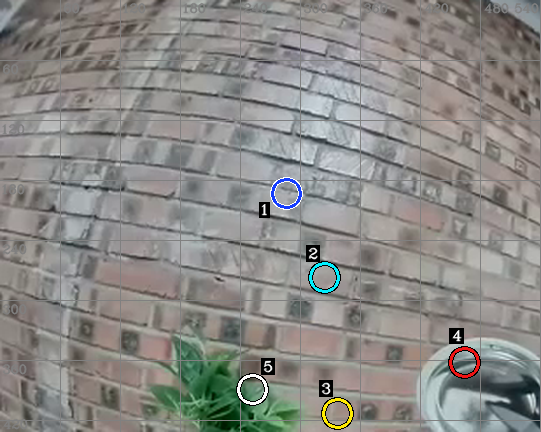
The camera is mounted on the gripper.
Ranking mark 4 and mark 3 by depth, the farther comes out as mark 3.
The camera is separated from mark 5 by 17.0 in.
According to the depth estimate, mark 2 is 18.7 in from the camera.
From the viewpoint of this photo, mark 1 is 20.8 in away.
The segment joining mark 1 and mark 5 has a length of 14.6 in.
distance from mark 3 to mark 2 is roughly 10.6 in
